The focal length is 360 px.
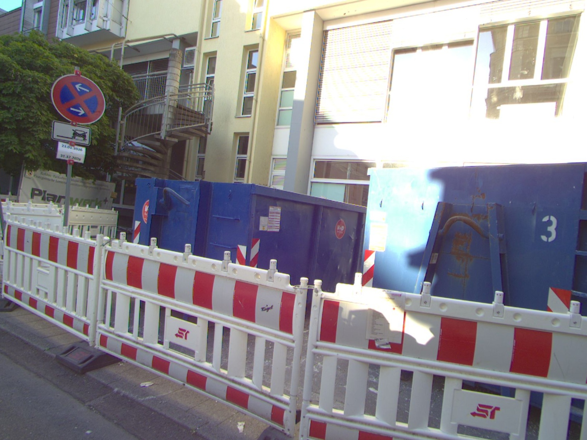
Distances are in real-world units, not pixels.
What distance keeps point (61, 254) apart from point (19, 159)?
6.96 meters

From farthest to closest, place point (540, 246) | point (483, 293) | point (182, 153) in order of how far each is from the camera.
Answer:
point (182, 153) → point (483, 293) → point (540, 246)

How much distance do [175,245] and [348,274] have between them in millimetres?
2690

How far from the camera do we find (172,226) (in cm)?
492

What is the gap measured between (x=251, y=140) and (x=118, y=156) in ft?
12.9

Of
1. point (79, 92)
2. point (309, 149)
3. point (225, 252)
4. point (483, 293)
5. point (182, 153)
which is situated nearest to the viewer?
point (483, 293)

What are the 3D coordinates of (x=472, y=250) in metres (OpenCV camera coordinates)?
(1.64, 0.28, 3.22)

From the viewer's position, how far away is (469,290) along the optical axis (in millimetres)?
3196

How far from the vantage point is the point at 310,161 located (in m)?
11.8

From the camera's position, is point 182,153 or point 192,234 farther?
point 182,153

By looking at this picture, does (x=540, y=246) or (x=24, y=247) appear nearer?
(x=540, y=246)

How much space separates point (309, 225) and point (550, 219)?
2.81 metres

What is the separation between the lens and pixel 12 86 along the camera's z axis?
8320mm

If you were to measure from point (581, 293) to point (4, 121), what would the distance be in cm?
1029

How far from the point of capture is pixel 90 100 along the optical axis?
499 centimetres

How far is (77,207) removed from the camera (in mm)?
10799

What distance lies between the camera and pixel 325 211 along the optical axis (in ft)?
17.0

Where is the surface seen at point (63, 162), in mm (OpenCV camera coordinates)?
(-6349, -1528, 10503)

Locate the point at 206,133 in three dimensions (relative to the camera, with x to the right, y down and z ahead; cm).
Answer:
(-253, -244, 1089)

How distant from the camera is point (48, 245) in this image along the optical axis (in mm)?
4004

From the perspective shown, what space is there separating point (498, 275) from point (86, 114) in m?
5.17

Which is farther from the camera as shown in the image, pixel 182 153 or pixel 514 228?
pixel 182 153

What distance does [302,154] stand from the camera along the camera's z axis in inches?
448
